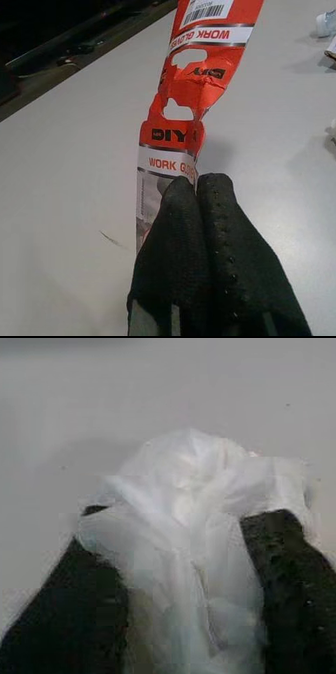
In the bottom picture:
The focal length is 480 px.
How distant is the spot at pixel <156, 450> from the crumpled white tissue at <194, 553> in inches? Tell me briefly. My estimate is 1.5 inches.
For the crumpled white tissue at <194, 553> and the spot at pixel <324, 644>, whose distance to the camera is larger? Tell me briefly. The crumpled white tissue at <194, 553> is more distant.
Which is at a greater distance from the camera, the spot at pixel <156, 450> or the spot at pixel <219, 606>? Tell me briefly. The spot at pixel <156, 450>, I'd say.
